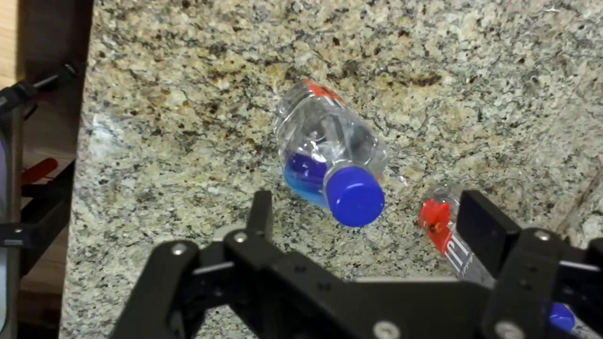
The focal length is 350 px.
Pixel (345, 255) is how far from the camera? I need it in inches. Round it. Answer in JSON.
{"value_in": 17}

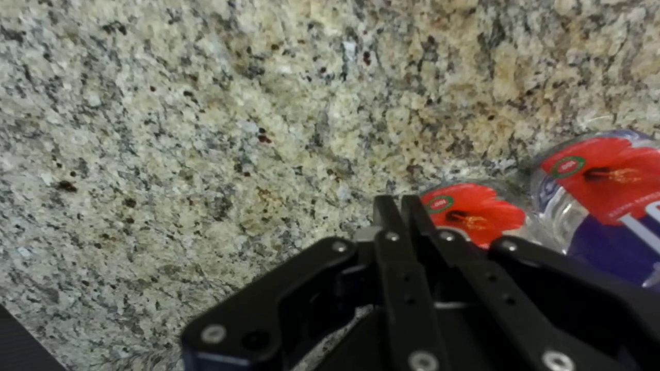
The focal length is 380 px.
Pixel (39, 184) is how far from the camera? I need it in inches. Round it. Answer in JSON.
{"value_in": 10}

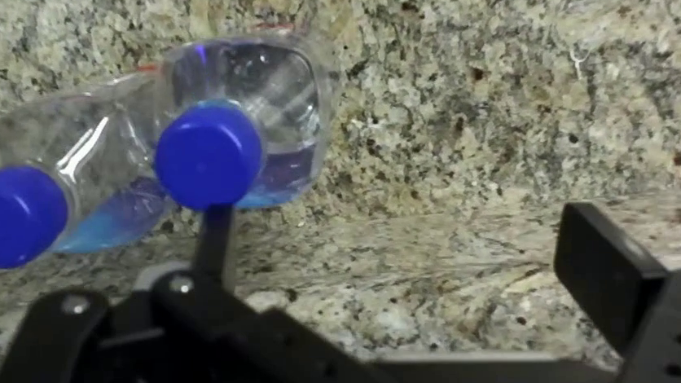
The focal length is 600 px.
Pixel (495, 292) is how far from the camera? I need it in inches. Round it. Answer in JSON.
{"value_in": 10}

